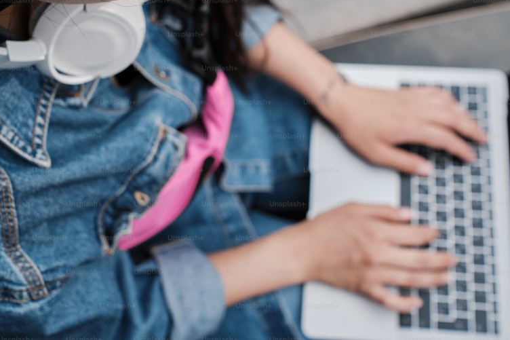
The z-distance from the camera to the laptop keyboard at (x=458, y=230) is 80.3 centimeters.
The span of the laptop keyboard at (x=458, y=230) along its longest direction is 23.7 centimeters.
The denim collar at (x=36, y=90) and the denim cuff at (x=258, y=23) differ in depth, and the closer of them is the denim collar.
